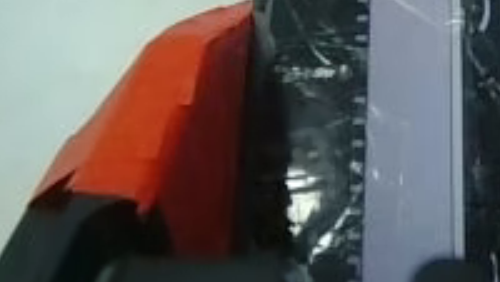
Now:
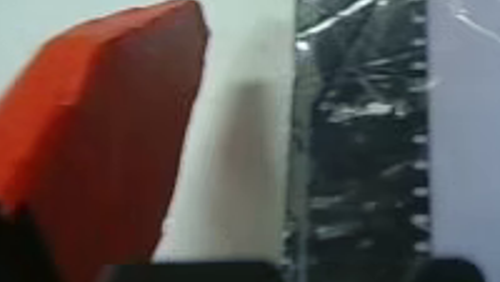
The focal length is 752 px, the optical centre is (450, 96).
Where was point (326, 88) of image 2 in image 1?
moved
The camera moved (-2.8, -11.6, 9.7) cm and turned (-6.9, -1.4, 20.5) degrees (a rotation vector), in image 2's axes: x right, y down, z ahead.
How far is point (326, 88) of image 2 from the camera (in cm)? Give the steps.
Match in image 1: it moved, so can't triangulate
Depth ~ 9.4 cm
